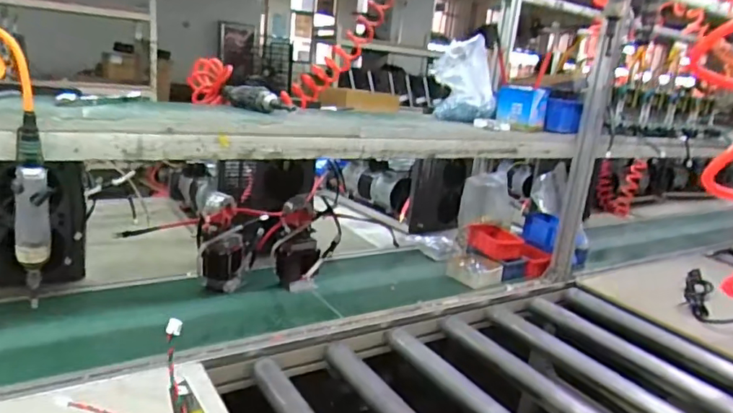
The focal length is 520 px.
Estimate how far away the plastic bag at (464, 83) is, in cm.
136.5
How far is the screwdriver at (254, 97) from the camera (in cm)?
108.5
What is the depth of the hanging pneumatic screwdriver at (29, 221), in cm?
73.0
